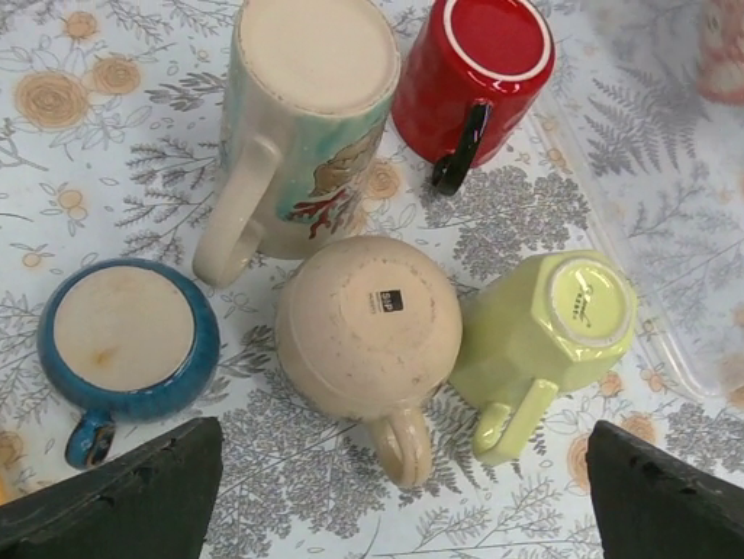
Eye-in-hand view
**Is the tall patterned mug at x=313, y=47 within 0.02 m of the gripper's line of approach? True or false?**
false

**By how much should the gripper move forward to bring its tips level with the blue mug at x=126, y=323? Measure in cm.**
11.9 cm forward.

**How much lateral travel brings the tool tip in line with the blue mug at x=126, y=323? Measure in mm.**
That's 132 mm to the left.

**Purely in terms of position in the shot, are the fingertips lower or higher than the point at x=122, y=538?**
In the shot, the fingertips appear higher than the point at x=122, y=538.

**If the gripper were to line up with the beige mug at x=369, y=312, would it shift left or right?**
Looks like left.

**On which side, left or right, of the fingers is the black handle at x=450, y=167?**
Right, that's it.

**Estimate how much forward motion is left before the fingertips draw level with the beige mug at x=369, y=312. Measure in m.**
Around 0.129 m forward.

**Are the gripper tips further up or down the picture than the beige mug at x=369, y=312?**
In the picture, the gripper tips appear further down.

